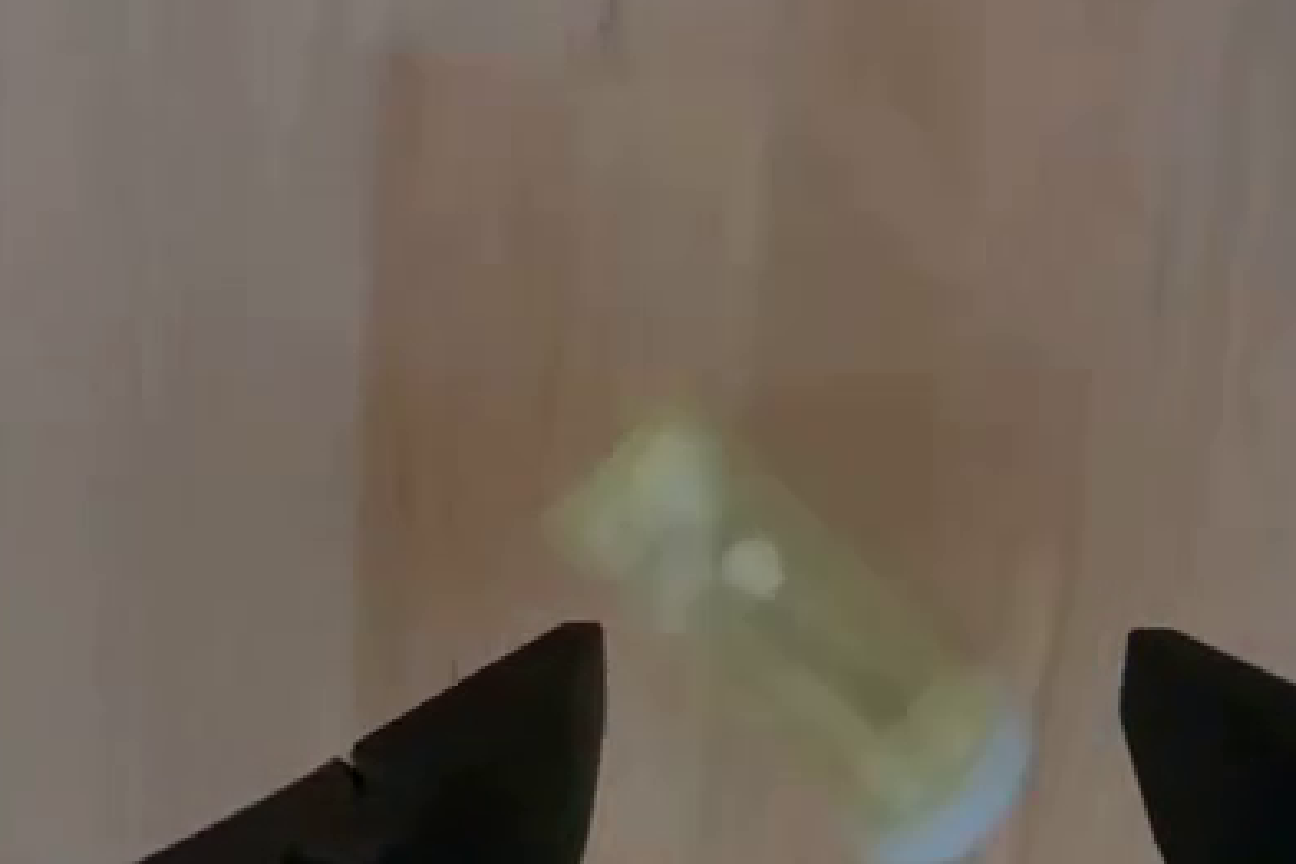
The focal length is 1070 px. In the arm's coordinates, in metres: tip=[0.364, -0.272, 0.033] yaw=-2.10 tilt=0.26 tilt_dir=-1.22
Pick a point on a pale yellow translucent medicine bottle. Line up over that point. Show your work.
Pale yellow translucent medicine bottle: at (684, 525)
Going straight down, the gripper lands at: (810, 594)
Gap right in the picture: about -0.017 m
Gap up in the picture: about 0.010 m
Picture right, in the arm's axes = (cos(yaw), sin(yaw)) = (cos(-2.10), sin(-2.10)) = (-0.505, -0.863)
Picture up, in the arm's axes = (-sin(yaw), cos(yaw)) = (0.863, -0.505)
Move = gap right * picture right + gap up * picture up = -0.017 * (-0.505, -0.863) + 0.010 * (0.863, -0.505) = (0.017, 0.010) m
Goal = tip + move = (0.364, -0.272) + (0.017, 0.010) = (0.381, -0.262) m
Length of the move = sqrt(0.017^2 + 0.010^2) = 0.01972 m
Lined up to begin with (within 0.02 m)? 0.01972 < 0.02, so yes
